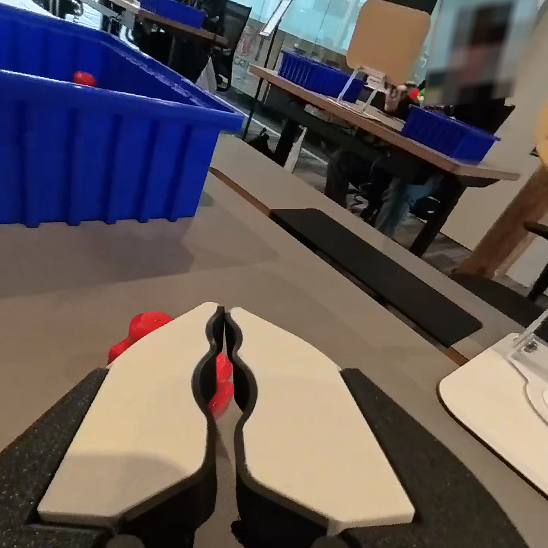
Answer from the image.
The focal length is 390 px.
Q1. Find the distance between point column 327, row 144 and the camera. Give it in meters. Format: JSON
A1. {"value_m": 4.854}

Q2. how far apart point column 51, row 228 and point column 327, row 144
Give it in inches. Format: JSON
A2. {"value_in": 189.2}

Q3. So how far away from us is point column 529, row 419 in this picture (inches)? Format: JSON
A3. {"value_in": 12.2}

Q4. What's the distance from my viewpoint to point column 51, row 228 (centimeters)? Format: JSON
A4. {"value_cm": 29.7}

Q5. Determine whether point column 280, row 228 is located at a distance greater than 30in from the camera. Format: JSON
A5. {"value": false}

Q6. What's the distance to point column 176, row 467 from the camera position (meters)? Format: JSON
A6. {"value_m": 0.064}

